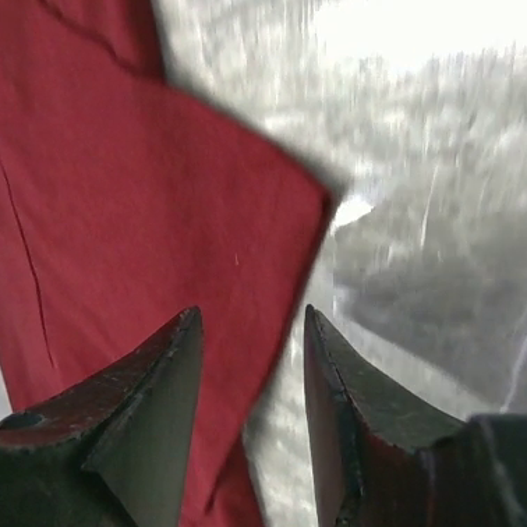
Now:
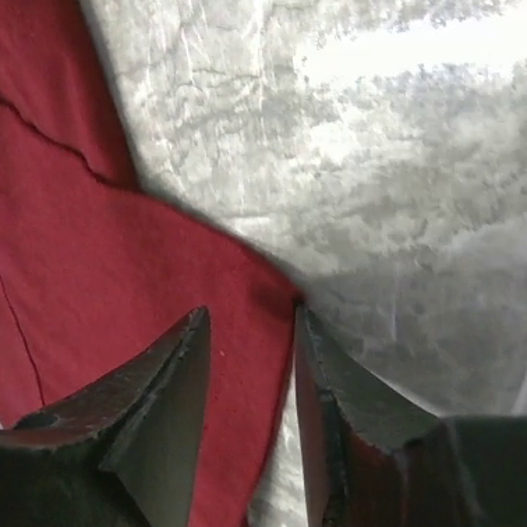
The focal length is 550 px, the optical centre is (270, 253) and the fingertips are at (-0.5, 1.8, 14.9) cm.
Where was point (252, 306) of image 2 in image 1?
[275, 209]
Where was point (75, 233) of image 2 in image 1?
[94, 131]
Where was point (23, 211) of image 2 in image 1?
[38, 108]
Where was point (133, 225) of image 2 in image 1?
[157, 122]
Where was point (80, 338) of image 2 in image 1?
[87, 245]
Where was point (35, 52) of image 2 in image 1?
out of view
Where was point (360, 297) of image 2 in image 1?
[392, 198]
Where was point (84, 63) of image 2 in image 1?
out of view
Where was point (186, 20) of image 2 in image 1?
out of view
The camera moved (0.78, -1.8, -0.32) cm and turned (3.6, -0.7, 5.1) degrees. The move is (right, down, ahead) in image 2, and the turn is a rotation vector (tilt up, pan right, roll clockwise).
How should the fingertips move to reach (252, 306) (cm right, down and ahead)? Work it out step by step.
Match in image 1: (275, 209)
Lens distortion: small
Corrected for the turn = (275, 209) rotated by (-3.6, 0.7, -5.1) degrees = (279, 243)
Disparity in y = 243 - 306 = -63 px
Pixels from centre = 243 - 253 = -10 px
Depth = (focal length × move down - pixels from centre × move ahead) / disparity = (550 × (-1.8) - (-10) × (-0.32)) / (-63) = (-990 - 3.2) / (-63) = -993.2 / (-63) = 15.8 cm
Right of the camera = (x - centre x) × depth / focal length = (252 - 270) × 15.8 / 550 = -0.5 cm
Down from the camera = (y - centre y) × depth / focal length = (306 - 253) × 15.8 / 550 = 1.5 cm
Offset = (right, down, depth) - fingertips = (-0.5, 1.5, 15.8) - (-0.5, 1.8, 14.9) = (0.0, -0.3, 0.9) cm
Would closing now pinch that exact spot? maybe
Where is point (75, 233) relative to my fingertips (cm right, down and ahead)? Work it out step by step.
Match in image 1: (94, 131)
Lens distortion: small
Corrected for the turn = (94, 131) rotated by (-3.6, 0.7, -5.1) degrees = (95, 183)
Disparity in y = 183 - 233 = -50 px
Pixels from centre = 183 - 253 = -70 px
Depth = (focal length × move down - pixels from centre × move ahead) / disparity = (550 × (-1.8) - (-70) × (-0.32)) / (-50) = (-990 - 22.4) / (-50) = -1012.4 / (-50) = 20.2 cm
Right of the camera = (x - centre x) × depth / focal length = (75 - 270) × 20.2 / 550 = -7.2 cm
Down from the camera = (y - centre y) × depth / focal length = (233 - 253) × 20.2 / 550 = -0.7 cm
Offset = (right, down, depth) - fingertips = (-7.2, -0.7, 20.2) - (-0.5, 1.8, 14.9) = (-6.7, -2.5, 5.3) cm
Would closing now pinch that exact spot? no
